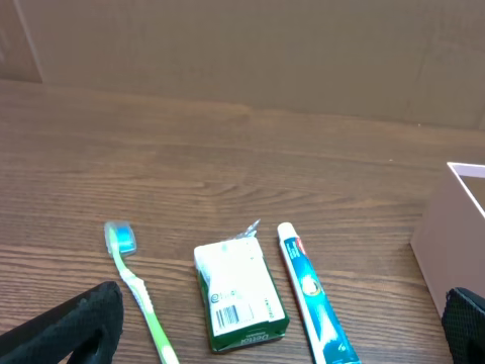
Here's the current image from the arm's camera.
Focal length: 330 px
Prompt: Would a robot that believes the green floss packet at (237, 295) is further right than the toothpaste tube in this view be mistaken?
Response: yes

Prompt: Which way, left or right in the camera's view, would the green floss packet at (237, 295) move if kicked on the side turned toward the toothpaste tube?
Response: left

